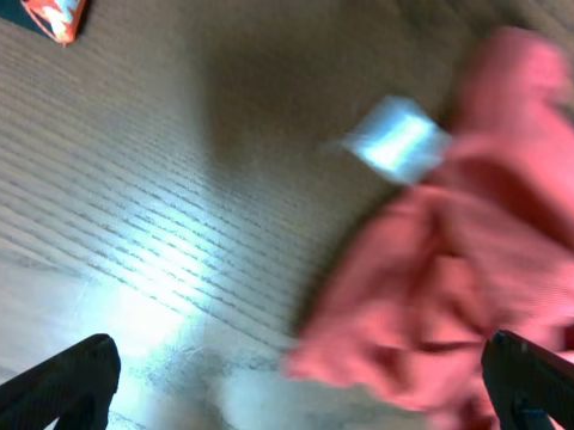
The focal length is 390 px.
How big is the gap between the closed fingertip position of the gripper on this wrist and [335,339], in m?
0.122

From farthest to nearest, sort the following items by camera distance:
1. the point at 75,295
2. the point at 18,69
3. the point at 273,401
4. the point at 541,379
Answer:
1. the point at 273,401
2. the point at 75,295
3. the point at 18,69
4. the point at 541,379

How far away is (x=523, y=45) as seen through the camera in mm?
181

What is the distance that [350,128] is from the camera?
190 millimetres

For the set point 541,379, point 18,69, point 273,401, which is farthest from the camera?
point 273,401

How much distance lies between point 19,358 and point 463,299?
23.2 centimetres

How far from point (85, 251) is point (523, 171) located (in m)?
0.219

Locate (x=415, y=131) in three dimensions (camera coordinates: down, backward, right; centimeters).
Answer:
(-4.2, -19.3, 6.5)

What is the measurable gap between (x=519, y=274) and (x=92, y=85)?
22.1cm

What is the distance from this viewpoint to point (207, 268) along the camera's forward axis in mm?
202

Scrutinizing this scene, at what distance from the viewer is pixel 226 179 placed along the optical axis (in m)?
0.192

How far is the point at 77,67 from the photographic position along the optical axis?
0.174m

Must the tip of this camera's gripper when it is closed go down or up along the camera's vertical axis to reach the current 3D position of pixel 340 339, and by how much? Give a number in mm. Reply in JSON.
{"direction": "down", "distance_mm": 34}

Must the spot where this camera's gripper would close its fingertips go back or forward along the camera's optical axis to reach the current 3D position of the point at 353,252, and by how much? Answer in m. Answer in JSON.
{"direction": "forward", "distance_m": 0.111}

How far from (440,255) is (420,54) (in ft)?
0.334

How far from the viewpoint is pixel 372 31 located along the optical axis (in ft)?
0.592

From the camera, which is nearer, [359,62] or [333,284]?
[359,62]

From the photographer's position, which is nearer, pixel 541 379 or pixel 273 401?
pixel 541 379

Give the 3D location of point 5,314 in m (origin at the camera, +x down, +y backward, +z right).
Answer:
(0.050, -0.199, -0.141)

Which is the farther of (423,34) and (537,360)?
(423,34)

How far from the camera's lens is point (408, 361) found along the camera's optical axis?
0.206m

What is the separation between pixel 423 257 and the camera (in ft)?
0.670

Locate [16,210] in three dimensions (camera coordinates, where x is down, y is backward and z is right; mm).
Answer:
(-2, -187, -128)

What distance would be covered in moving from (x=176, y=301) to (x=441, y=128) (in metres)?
0.163

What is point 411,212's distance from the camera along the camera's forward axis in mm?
200

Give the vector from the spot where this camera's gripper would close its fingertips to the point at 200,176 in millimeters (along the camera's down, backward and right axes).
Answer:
(-53, -95, -45)

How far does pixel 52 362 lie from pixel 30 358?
16.4 cm
